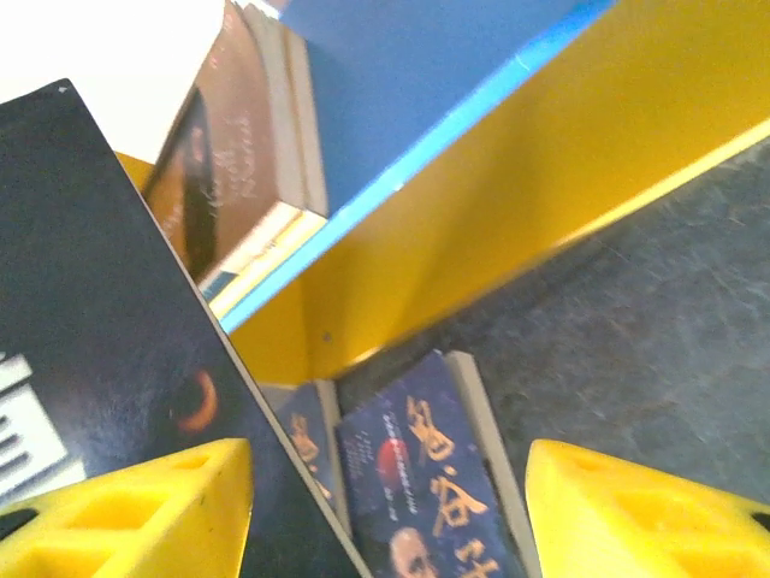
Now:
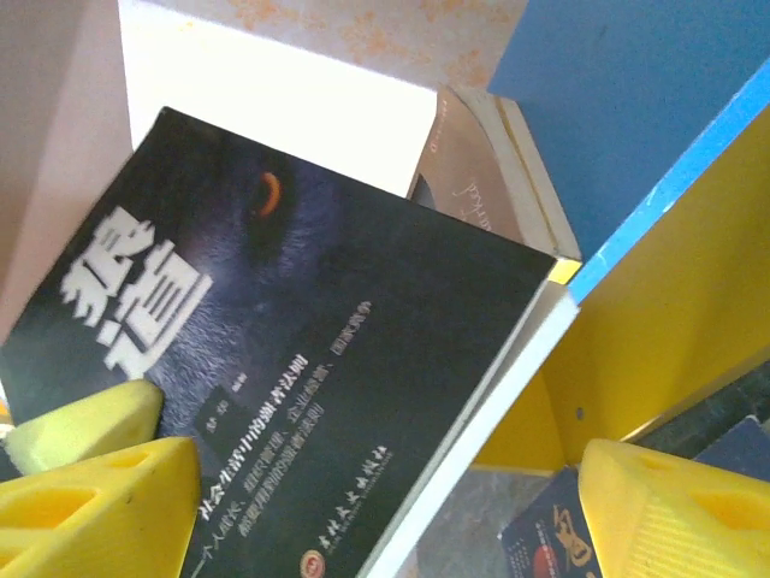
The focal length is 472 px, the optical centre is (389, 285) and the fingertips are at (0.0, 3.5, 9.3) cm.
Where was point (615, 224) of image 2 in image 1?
[357, 188]
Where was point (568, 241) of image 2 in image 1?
[319, 196]
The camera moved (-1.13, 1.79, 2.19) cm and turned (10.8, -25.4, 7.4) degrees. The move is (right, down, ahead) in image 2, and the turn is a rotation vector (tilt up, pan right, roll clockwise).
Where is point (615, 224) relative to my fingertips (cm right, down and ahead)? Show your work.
Same point in image 1: (357, 188)
Lens distortion: small
Without the rotation = (357, 188) rotated by (-10.8, 25.4, -7.4) degrees = (566, 267)
Disparity in x = 566 - 615 = -49 px
Pixels from centre = 566 - 389 = 177 px
Depth = (focal length · move right - pixels from centre · move ahead) / disparity = (472 · (-1.13) - 177 · 2.19) / (-49) = (-533.36 - 387.63) / (-49) = -920.99 / (-49) = 18.8 cm
Right of the camera = (x - centre x) · depth / focal length = (615 - 389) · 18.8 / 472 = 9.0 cm
Down from the camera = (y - centre y) · depth / focal length = (224 - 285) · 18.8 / 472 = -2.4 cm
Offset = (right, down, depth) - fingertips = (9.0, -2.4, 18.8) - (0.0, 3.5, 9.3) = (9.0, -5.9, 9.5) cm
If I closed now, would that point be between the fingertips? no
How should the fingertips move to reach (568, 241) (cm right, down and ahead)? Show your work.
Same point in image 1: (319, 196)
Lens distortion: small
Without the rotation = (319, 196) rotated by (-10.8, 25.4, -7.4) degrees = (527, 282)
Disparity in x = 527 - 568 = -41 px
Pixels from centre = 527 - 389 = 138 px
Depth = (focal length · move right - pixels from centre · move ahead) / disparity = (472 · (-1.13) - 138 · 2.19) / (-41) = (-533.36 - 302.22) / (-41) = -835.58 / (-41) = 20.4 cm
Right of the camera = (x - centre x) · depth / focal length = (568 - 389) · 20.4 / 472 = 7.7 cm
Down from the camera = (y - centre y) · depth / focal length = (241 - 285) · 20.4 / 472 = -1.9 cm
Offset = (right, down, depth) - fingertips = (7.7, -1.9, 20.4) - (0.0, 3.5, 9.3) = (7.7, -5.4, 11.1) cm
If I closed now, would that point be between the fingertips? no
